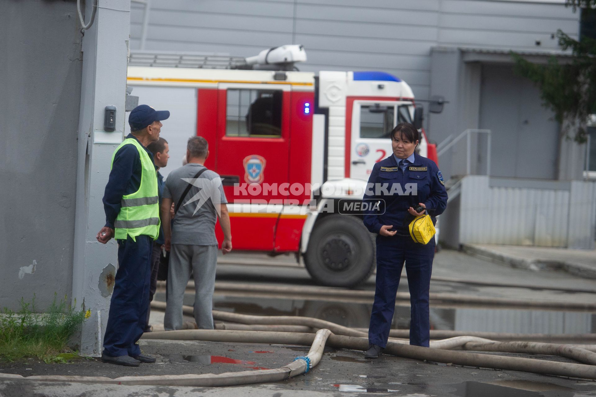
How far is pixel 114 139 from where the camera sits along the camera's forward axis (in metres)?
8.97

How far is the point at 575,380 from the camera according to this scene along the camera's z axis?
8.86 meters

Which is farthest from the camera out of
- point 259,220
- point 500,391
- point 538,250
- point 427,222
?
point 538,250

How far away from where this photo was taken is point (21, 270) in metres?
9.45

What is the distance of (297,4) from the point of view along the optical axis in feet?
104

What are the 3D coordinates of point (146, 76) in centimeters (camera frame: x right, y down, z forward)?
(-221, -178, 1842)

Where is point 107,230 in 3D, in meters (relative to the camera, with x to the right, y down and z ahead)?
(-1.28, 0.21, 8.48)

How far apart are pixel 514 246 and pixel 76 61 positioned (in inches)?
865

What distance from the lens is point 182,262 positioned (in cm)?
1179

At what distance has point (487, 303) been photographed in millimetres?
17156

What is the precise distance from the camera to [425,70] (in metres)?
32.2

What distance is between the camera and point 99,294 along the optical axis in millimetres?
8922

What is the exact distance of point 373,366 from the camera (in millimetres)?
9414

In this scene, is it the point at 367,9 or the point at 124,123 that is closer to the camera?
the point at 124,123

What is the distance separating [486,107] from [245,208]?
1595cm

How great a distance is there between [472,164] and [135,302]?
911 inches

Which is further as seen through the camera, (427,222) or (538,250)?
(538,250)

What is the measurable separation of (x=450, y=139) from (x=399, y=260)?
2139 cm

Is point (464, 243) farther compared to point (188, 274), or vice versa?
point (464, 243)

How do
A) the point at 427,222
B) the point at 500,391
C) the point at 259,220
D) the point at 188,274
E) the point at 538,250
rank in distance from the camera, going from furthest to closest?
the point at 538,250
the point at 259,220
the point at 188,274
the point at 427,222
the point at 500,391

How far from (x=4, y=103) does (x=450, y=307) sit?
8875 millimetres

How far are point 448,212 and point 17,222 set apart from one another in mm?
22977

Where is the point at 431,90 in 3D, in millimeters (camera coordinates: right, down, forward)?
(3404, -2730, 32000)
